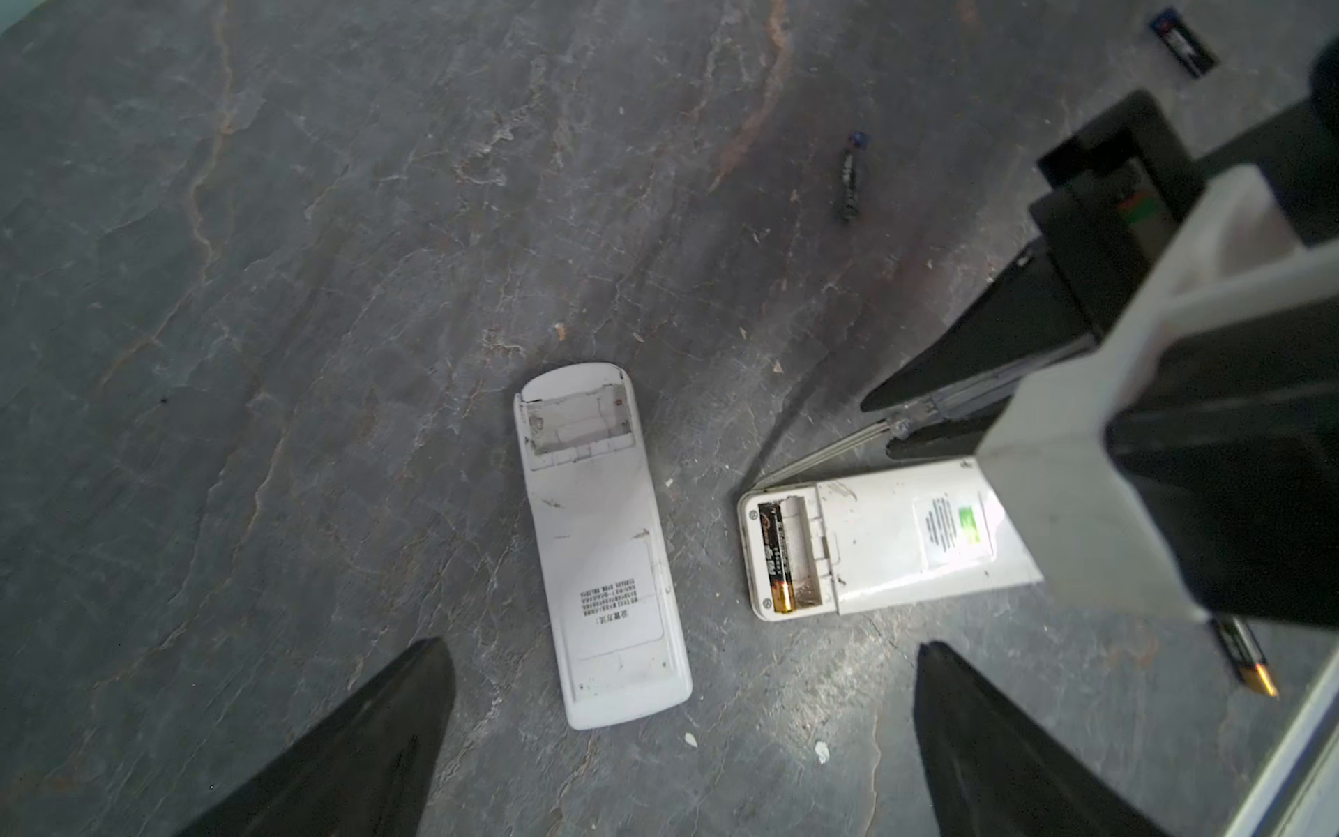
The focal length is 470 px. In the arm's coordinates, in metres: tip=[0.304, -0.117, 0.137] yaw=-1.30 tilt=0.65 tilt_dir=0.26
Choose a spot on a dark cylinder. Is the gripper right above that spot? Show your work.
Dark cylinder: pixel (850, 179)
Where the gripper would land: (671, 579)
Error right in the image ≈ 0.095 m
Error up in the image ≈ 0.186 m
Image right, in the arm's axes = (cos(yaw), sin(yaw)) = (cos(-1.30), sin(-1.30)) = (0.267, -0.964)
Image up, in the arm's axes = (-sin(yaw), cos(yaw)) = (0.964, 0.267)
Move = error right * image right + error up * image up = 0.095 * (0.267, -0.964) + 0.186 * (0.964, 0.267) = (0.205, -0.042) m
Target = tip + move = (0.304, -0.117) + (0.205, -0.042) = (0.509, -0.159) m
Distance to move = sqrt(0.205^2 + (-0.042)^2) = 0.209 m
Lined up (within 0.02 m)? 0.209 >= 0.02, so no
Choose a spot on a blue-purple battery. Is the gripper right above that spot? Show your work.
Blue-purple battery: pixel (1180, 42)
Where the gripper would land: (671, 579)
Error right in the image ≈ 0.294 m
Error up in the image ≈ 0.270 m
Image right, in the arm's axes = (cos(yaw), sin(yaw)) = (cos(-1.30), sin(-1.30)) = (0.267, -0.964)
Image up, in the arm's axes = (-sin(yaw), cos(yaw)) = (0.964, 0.267)
Move = error right * image right + error up * image up = 0.294 * (0.267, -0.964) + 0.270 * (0.964, 0.267) = (0.339, -0.211) m
Target = tip + move = (0.304, -0.117) + (0.339, -0.211) = (0.643, -0.328) m
Distance to move = sqrt(0.339^2 + (-0.211)^2) = 0.399 m
Lined up (within 0.02 m)? 0.399 >= 0.02, so no
